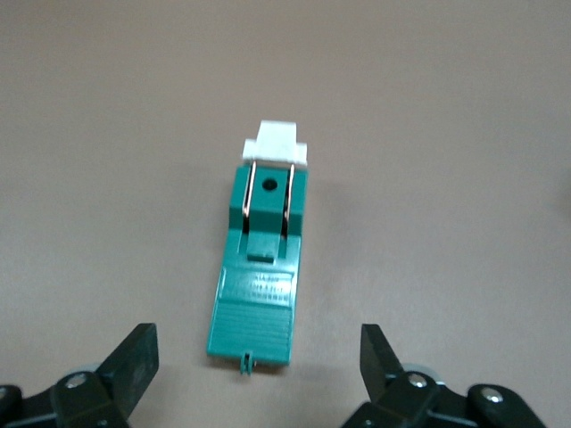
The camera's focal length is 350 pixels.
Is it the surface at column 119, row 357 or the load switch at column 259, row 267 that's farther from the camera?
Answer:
The load switch at column 259, row 267
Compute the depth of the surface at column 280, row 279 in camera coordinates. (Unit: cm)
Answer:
18.6 cm
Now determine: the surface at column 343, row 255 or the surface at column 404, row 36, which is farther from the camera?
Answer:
The surface at column 404, row 36
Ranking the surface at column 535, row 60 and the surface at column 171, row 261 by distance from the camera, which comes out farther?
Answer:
The surface at column 535, row 60
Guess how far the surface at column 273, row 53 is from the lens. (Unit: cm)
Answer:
30.9 cm
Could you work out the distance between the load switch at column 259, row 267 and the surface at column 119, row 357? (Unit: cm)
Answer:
8.4 cm
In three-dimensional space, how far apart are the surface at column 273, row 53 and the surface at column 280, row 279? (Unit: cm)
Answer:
22.0 cm
